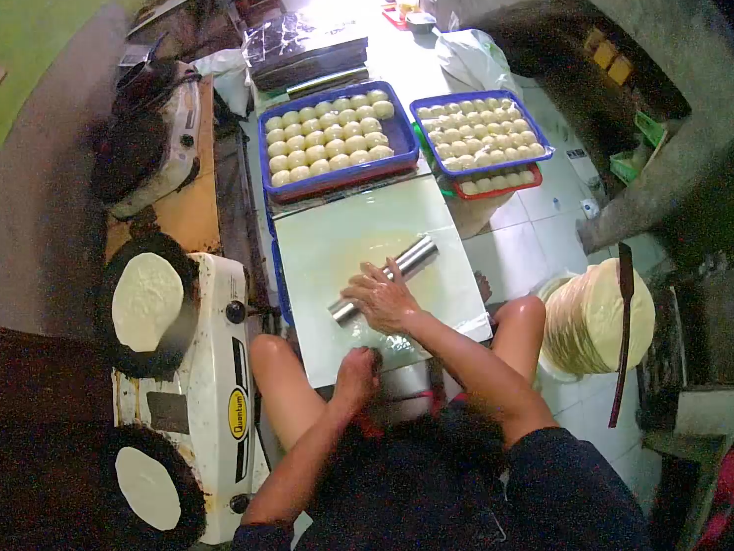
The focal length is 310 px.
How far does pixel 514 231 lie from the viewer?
1126 mm

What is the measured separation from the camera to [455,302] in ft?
2.03

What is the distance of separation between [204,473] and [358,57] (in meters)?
1.13

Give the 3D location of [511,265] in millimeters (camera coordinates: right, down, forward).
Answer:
(572, -40, 1108)

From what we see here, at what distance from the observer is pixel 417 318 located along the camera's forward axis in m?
0.50

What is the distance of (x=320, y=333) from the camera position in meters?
0.62

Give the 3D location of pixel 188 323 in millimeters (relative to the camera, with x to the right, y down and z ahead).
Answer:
(-373, 100, 554)

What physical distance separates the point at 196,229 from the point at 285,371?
469mm

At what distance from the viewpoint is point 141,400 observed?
51.8 cm

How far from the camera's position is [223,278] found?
1.986 ft

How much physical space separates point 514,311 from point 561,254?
699mm

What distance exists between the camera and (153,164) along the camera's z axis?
665 mm

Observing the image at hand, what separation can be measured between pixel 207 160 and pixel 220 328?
560mm

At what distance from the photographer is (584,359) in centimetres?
51.7

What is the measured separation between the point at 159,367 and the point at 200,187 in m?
0.52

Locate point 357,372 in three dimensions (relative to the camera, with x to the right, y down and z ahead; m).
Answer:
(-0.014, 0.168, 0.512)

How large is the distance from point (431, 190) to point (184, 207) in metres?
0.69

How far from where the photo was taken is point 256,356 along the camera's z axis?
603 mm
